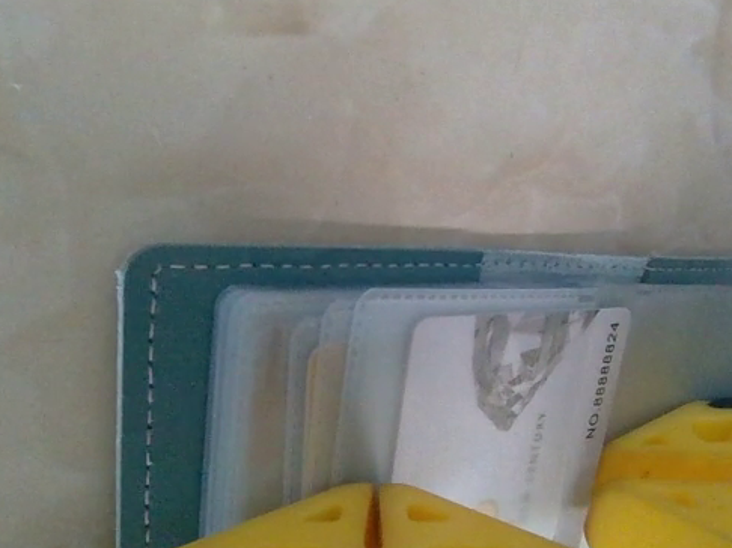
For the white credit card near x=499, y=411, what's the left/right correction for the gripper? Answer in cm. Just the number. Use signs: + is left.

-2.3

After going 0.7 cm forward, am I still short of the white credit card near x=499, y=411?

yes

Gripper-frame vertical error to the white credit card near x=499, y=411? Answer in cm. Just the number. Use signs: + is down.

-0.7

